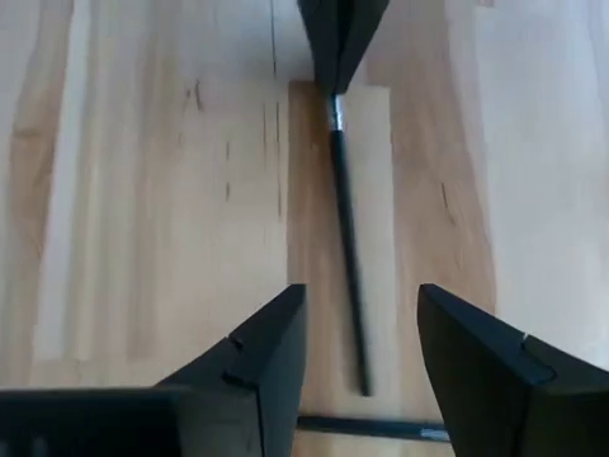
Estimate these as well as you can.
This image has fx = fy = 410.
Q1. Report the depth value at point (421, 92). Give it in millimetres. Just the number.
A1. 179

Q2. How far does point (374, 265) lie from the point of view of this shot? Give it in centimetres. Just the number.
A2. 16.3

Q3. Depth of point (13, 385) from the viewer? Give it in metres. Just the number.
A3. 0.143

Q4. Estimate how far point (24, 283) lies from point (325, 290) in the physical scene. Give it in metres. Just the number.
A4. 0.106

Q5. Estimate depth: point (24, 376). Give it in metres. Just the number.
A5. 0.144

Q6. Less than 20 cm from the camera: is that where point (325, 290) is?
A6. Yep

